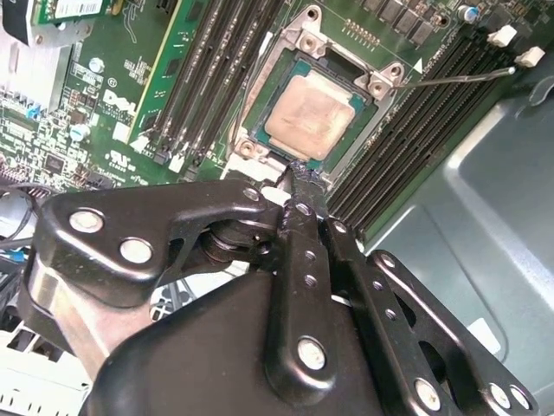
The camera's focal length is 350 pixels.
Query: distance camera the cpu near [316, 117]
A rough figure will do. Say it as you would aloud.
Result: Twenty centimetres
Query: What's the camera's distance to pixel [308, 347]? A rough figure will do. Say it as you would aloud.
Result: Six centimetres
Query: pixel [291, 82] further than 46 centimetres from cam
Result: No
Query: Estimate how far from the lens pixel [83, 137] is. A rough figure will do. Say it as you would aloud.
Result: Twenty-one centimetres
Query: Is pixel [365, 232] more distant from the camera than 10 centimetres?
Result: Yes
